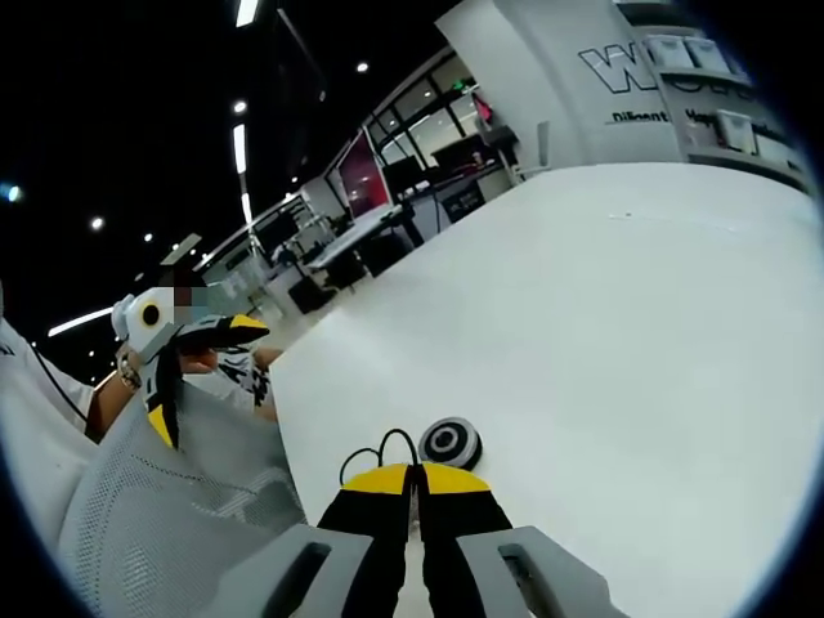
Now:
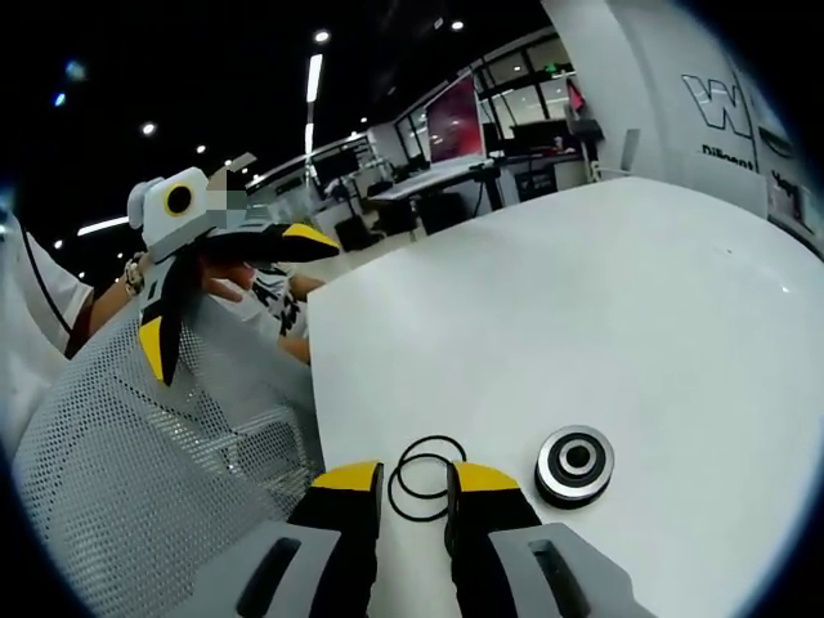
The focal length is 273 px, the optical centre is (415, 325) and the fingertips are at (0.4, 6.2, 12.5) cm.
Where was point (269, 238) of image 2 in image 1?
[222, 330]
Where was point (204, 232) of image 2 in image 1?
[174, 333]
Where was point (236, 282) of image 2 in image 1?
[208, 365]
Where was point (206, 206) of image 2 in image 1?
[172, 316]
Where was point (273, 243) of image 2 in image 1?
[226, 333]
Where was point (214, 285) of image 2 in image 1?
[191, 369]
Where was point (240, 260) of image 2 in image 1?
[206, 348]
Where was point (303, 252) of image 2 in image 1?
[249, 336]
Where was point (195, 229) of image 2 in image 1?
[167, 334]
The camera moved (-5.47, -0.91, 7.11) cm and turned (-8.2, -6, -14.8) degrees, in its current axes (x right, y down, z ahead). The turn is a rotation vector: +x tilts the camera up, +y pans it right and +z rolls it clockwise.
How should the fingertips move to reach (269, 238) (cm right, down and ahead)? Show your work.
Match in image 1: (222, 330)
Lens distortion: too large to triangulate
Depth ≈ 18.5 cm
Right of the camera ≈ -11.5 cm
Down from the camera ≈ -6.9 cm
From the fingertips = (right, down, depth) - fingertips = (-11.5, -6.9, 18.5) - (0.4, 6.2, 12.5) = (-11.9, -13.1, 6.0) cm
Between the fingers? no
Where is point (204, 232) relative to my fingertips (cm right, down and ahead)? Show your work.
Match in image 1: (174, 333)
Lens distortion: too large to triangulate
Depth ≈ 17.3 cm
Right of the camera ≈ -18.4 cm
Down from the camera ≈ -8.1 cm
From the fingertips = (right, down, depth) - fingertips = (-18.4, -8.1, 17.3) - (0.4, 6.2, 12.5) = (-18.8, -14.3, 4.8) cm
Between the fingers? no
